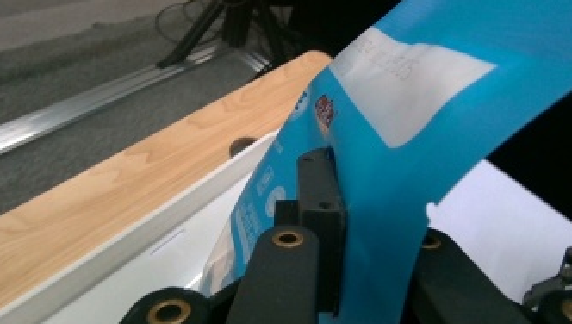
Q: Guess how far pixel 200,80 is from the lens. Report lengths in metres. No need to be exact.
A: 1.49 m
Q: Estimate the distance from the camera to pixel 61,193. Report lengths in metres. No need to be exact.
A: 0.34 m
Q: Tell me the distance between pixel 348,105 and pixel 462,80. Report lengths in metres. No need to be exact.
A: 0.05 m
Q: what's the real distance pixel 49,173 to pixel 371,18
Report lengths in metres. No need to be exact.
A: 1.09 m
